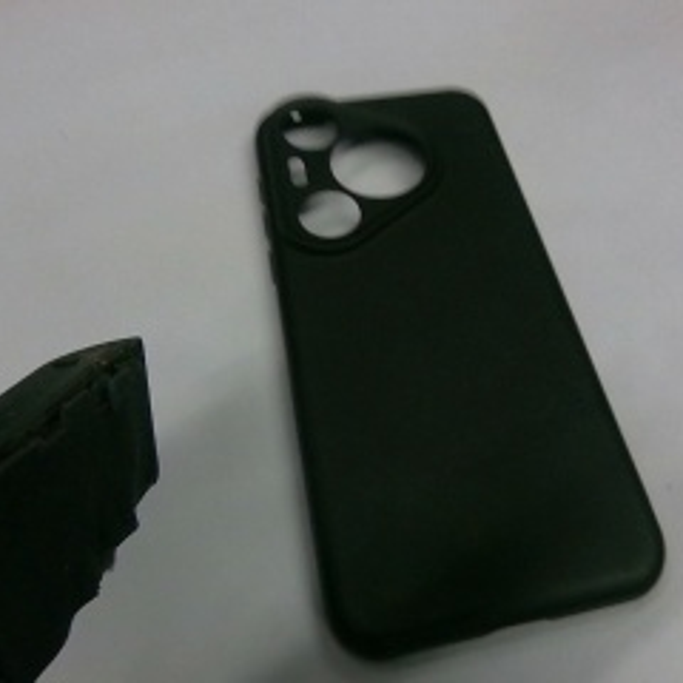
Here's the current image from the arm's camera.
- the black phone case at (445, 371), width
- ~3.0 inches
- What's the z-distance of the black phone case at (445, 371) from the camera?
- ~6.1 inches
